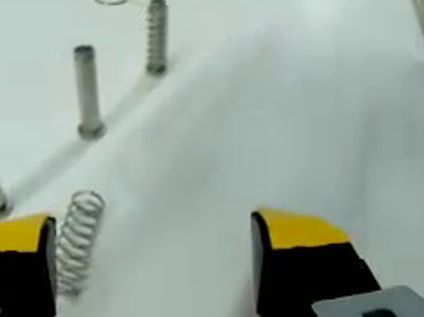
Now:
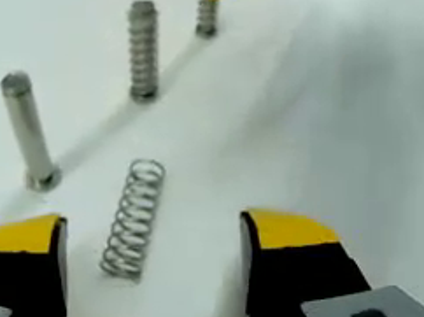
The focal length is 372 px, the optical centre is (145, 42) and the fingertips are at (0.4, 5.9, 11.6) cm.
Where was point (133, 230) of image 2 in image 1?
[72, 254]
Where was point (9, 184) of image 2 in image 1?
out of view
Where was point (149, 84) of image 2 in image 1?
[96, 121]
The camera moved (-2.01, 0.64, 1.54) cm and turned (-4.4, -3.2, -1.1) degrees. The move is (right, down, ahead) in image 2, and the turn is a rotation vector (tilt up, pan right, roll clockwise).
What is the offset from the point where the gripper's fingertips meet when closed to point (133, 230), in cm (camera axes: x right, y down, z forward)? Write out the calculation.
Same point in image 1: (72, 254)
Lens distortion: too large to triangulate
Depth ≈ 13.1 cm
Right of the camera ≈ -0.5 cm
Down from the camera ≈ 7.3 cm
From the fingertips = (right, down, depth) − fingertips = (-0.5, 7.3, 13.1) − (0.4, 5.9, 11.6) = (-0.9, 1.4, 1.5) cm
Between the fingers? no
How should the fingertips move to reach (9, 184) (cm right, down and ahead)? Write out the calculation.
Same point in image 1: out of view, so can't triangulate
Depth ≈ 15.5 cm
Right of the camera ≈ -6.3 cm
Down from the camera ≈ 6.6 cm
From the fingertips = (right, down, depth) − fingertips = (-6.3, 6.6, 15.5) − (0.4, 5.9, 11.6) = (-6.7, 0.7, 3.9) cm
Between the fingers? no
